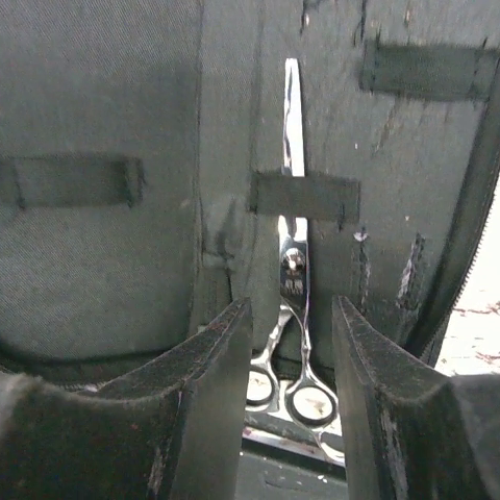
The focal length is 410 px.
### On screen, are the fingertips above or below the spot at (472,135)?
Below

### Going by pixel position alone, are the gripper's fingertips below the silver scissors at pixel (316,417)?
No

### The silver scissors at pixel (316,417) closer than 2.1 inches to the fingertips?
No

